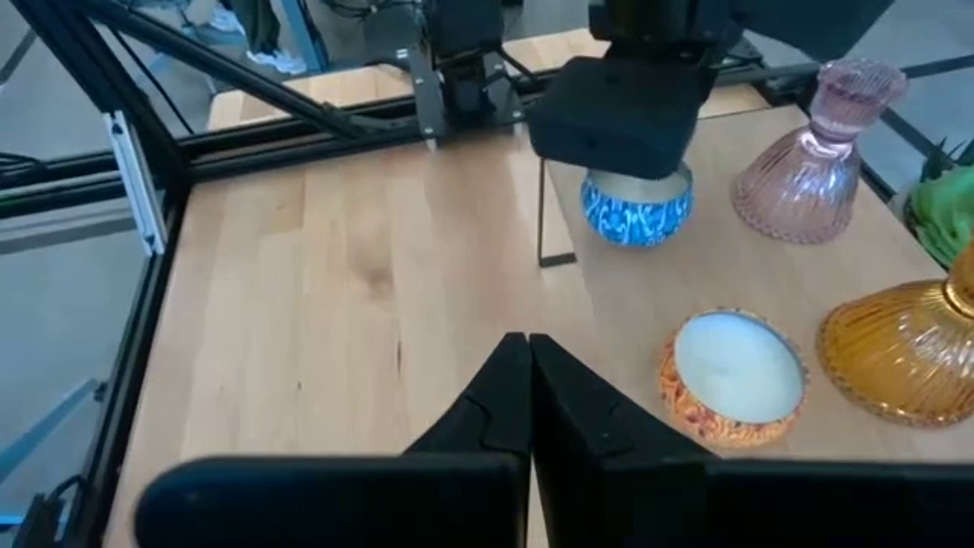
Is the orange-patterned cream holder at (732,367) small enough across to fit a 110 mm opening? Yes or no?
Yes.
Give me the range from the camera to the low blue-rimmed holder at (636,207).
Around 274 mm.
Estimate how far from the lens the orange-patterned cream holder at (732,367) is.
Around 222 mm.
